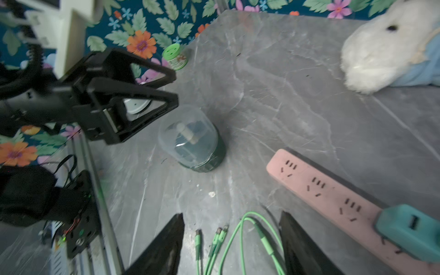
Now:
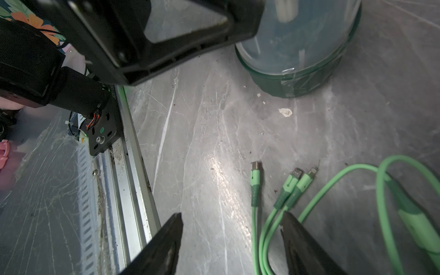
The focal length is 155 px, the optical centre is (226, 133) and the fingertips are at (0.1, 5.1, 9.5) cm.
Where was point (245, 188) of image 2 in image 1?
[192, 250]
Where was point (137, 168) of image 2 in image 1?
[113, 258]
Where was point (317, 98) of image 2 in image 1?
[226, 184]
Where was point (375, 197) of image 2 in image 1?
[253, 234]
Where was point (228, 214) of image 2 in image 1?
[184, 272]
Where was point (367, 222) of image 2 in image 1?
[251, 250]
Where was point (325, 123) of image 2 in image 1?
[230, 197]
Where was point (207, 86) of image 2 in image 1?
[167, 183]
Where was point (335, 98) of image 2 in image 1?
[233, 183]
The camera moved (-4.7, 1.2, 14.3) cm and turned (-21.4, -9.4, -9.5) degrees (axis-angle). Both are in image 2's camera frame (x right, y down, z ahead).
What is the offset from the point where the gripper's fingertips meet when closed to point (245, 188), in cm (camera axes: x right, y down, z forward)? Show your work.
In image 1: (192, 250)
Lens distortion: small
Corrected for the turn = (192, 250) rotated by (21.4, 9.4, 9.5) degrees = (211, 171)
Shift in x = 211 - 245 = -34 px
Pixels from centre = 211 - 226 = -15 px
Depth = (focal length × move right - pixels from centre × move ahead) / shift = (155 × (-4.7) - (-15) × 14.3) / (-34) = (-728.5 - (-214.5)) / (-34) = -514 / (-34) = 15.1 cm
Right of the camera ≈ 1.8 cm
Down from the camera ≈ 5.0 cm
Offset = (right, down, depth) - fingertips = (1.8, 5.0, 15.1) - (0.1, 5.1, 9.5) = (1.7, -0.1, 5.6) cm
Would the fingertips close on that exact spot? no
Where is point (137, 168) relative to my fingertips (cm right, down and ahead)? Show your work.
In image 1: (113, 258)
Lens distortion: small
Corrected for the turn = (113, 258) rotated by (21.4, 9.4, 9.5) degrees = (152, 163)
Shift in x = 152 - 137 = 15 px
Pixels from centre = 152 - 226 = -74 px
Depth = (focal length × move right - pixels from centre × move ahead) / shift = (155 × (-4.7) - (-74) × 14.3) / 15 = (-728.5 - (-1058.2)) / 15 = 329.7 / 15 = 22.0 cm
Right of the camera ≈ -12.8 cm
Down from the camera ≈ 4.6 cm
Offset = (right, down, depth) - fingertips = (-12.8, 4.6, 22.0) - (0.1, 5.1, 9.5) = (-12.9, -0.5, 12.5) cm
Would the fingertips close on that exact spot? no
